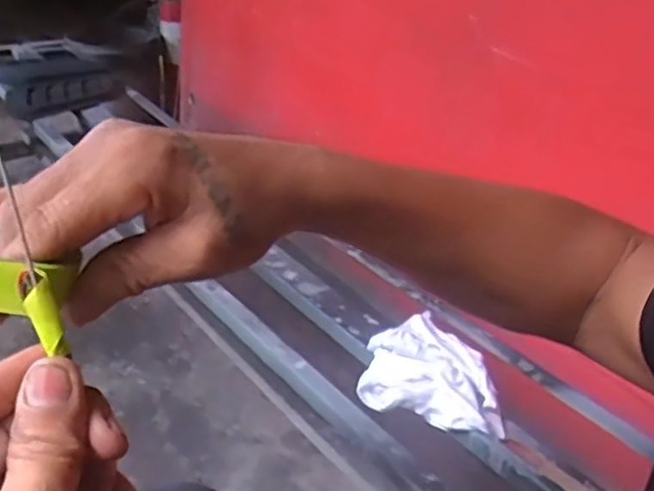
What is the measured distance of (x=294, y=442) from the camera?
1.112 metres

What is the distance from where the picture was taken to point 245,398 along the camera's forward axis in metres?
1.177

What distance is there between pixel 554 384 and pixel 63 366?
0.691 m

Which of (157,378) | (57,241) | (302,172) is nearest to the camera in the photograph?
(57,241)

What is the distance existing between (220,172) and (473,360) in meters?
0.540

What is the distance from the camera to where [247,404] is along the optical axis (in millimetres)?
1169

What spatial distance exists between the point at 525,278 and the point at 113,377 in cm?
95.6

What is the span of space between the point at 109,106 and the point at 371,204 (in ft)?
3.932

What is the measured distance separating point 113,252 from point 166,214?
0.029 metres

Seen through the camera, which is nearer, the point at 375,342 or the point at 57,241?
the point at 57,241

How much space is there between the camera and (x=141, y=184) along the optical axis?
0.254 m

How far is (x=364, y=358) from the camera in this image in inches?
33.54

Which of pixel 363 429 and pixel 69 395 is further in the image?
pixel 363 429

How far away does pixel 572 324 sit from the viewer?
0.418 metres

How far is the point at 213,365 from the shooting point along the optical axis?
123.7 cm

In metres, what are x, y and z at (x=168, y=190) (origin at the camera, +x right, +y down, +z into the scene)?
(-0.064, -0.022, 0.262)

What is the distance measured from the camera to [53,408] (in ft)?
0.716

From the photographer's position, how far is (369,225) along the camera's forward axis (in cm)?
34.9

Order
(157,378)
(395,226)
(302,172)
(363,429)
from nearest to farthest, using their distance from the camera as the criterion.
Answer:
(302,172) < (395,226) < (363,429) < (157,378)

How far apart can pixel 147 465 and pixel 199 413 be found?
13.5 cm

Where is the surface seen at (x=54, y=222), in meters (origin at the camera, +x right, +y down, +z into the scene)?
(-0.104, -0.009, 0.245)

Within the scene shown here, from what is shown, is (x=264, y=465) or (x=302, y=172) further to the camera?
(x=264, y=465)

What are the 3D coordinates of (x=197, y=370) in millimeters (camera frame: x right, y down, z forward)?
(-243, 234, 1222)
